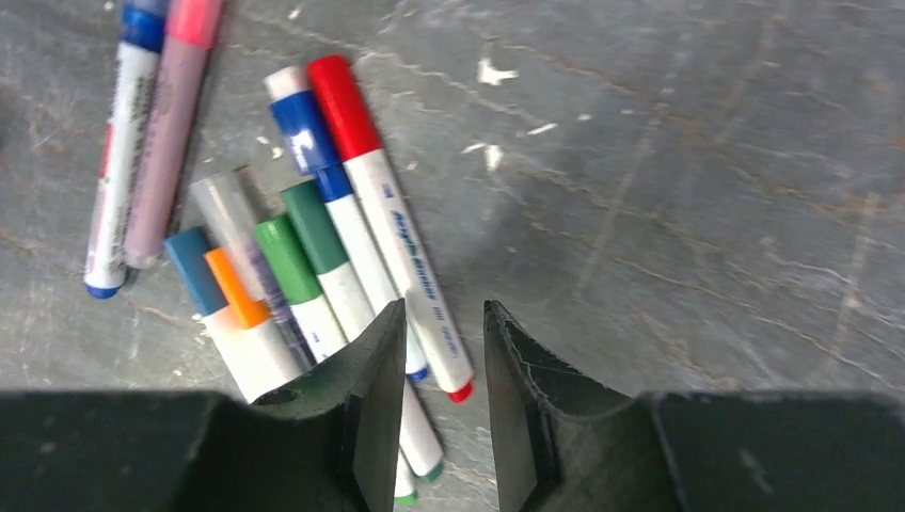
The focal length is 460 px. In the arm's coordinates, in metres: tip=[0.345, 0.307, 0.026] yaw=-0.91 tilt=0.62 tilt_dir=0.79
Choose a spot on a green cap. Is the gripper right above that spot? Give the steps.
Green cap: at (306, 208)
Going straight down, the gripper lands at: (449, 294)
Error right in the image: about -0.045 m
Error up in the image: about 0.031 m
Image right, in the arm's axes = (cos(yaw), sin(yaw)) = (cos(-0.91), sin(-0.91)) = (0.614, -0.790)
Image up, in the arm's axes = (-sin(yaw), cos(yaw)) = (0.790, 0.614)
Move = error right * image right + error up * image up = -0.045 * (0.614, -0.790) + 0.031 * (0.790, 0.614) = (-0.003, 0.055) m
Goal = tip + move = (0.345, 0.307) + (-0.003, 0.055) = (0.342, 0.362) m
Length of the move = sqrt((-0.003)^2 + 0.055^2) = 0.055 m
Lined up (within 0.02 m)? 0.055 >= 0.02, so no
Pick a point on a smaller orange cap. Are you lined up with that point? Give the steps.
Smaller orange cap: at (250, 309)
Going straight down, the gripper lands at: (449, 294)
Error right in the image: about -0.070 m
Error up in the image: about -0.005 m
Image right, in the arm's axes = (cos(yaw), sin(yaw)) = (cos(-0.91), sin(-0.91)) = (0.614, -0.790)
Image up, in the arm's axes = (-sin(yaw), cos(yaw)) = (0.790, 0.614)
Move = error right * image right + error up * image up = -0.070 * (0.614, -0.790) + (-0.005) * (0.790, 0.614) = (-0.047, 0.052) m
Goal = tip + move = (0.345, 0.307) + (-0.047, 0.052) = (0.298, 0.359) m
Length of the move = sqrt((-0.047)^2 + 0.052^2) = 0.070 m
Lined up (within 0.02 m)? 0.070 >= 0.02, so no
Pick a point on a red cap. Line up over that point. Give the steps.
Red cap: at (331, 79)
Going straight down, the gripper lands at: (449, 294)
Error right in the image: about -0.035 m
Error up in the image: about 0.071 m
Image right, in the arm's axes = (cos(yaw), sin(yaw)) = (cos(-0.91), sin(-0.91)) = (0.614, -0.790)
Image up, in the arm's axes = (-sin(yaw), cos(yaw)) = (0.790, 0.614)
Move = error right * image right + error up * image up = -0.035 * (0.614, -0.790) + 0.071 * (0.790, 0.614) = (0.035, 0.071) m
Goal = tip + move = (0.345, 0.307) + (0.035, 0.071) = (0.380, 0.378) m
Length of the move = sqrt(0.035^2 + 0.071^2) = 0.079 m
Lined up already (within 0.02 m)? 0.079 >= 0.02, so no
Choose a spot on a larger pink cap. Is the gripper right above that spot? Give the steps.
Larger pink cap: at (196, 31)
Going straight down, the gripper lands at: (449, 294)
Error right in the image: about -0.076 m
Error up in the image: about 0.085 m
Image right, in the arm's axes = (cos(yaw), sin(yaw)) = (cos(-0.91), sin(-0.91)) = (0.614, -0.790)
Image up, in the arm's axes = (-sin(yaw), cos(yaw)) = (0.790, 0.614)
Move = error right * image right + error up * image up = -0.076 * (0.614, -0.790) + 0.085 * (0.790, 0.614) = (0.020, 0.112) m
Goal = tip + move = (0.345, 0.307) + (0.020, 0.112) = (0.365, 0.419) m
Length of the move = sqrt(0.020^2 + 0.112^2) = 0.114 m
Lined up (within 0.02 m)? 0.114 >= 0.02, so no
